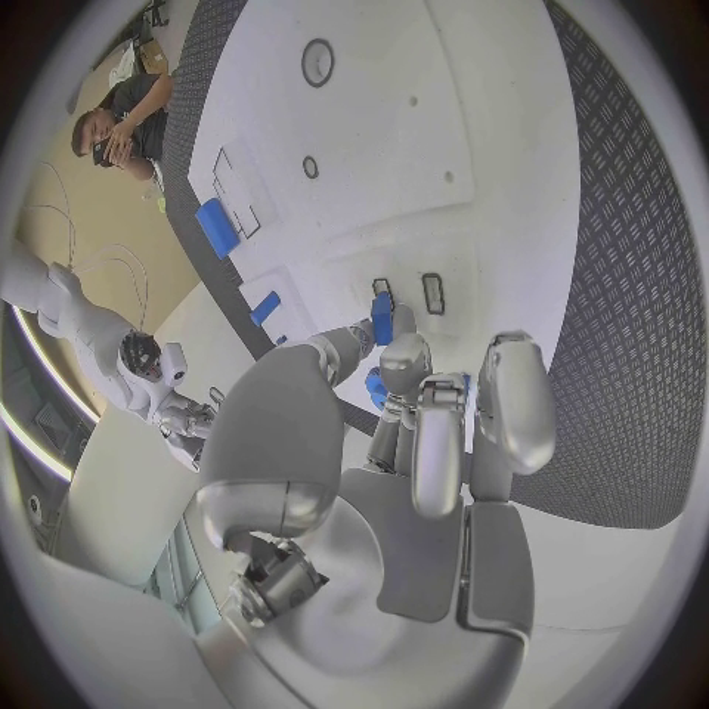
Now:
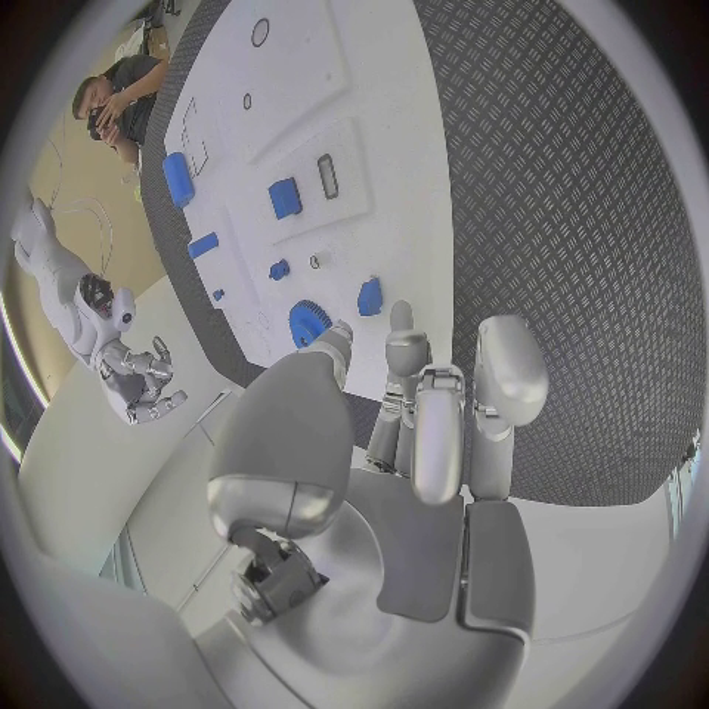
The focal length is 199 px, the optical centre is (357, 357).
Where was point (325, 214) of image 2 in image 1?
[425, 325]
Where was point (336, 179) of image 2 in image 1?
[443, 299]
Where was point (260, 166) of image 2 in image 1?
[334, 244]
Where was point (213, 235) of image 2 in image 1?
[273, 294]
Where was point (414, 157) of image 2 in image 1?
[533, 301]
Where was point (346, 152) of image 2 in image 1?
[460, 277]
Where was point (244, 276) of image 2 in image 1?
[313, 334]
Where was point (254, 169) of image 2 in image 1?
[325, 244]
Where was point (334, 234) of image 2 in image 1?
[430, 335]
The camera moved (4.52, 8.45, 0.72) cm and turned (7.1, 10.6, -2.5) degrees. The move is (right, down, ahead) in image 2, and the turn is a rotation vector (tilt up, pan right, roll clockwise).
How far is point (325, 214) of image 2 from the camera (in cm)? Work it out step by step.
Match in image 1: (425, 325)
Lens distortion: too large to triangulate
Depth by eye ~ 13.2 cm
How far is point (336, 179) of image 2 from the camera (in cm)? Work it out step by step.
Match in image 1: (443, 299)
Lens distortion: too large to triangulate
Depth by eye ~ 11.3 cm
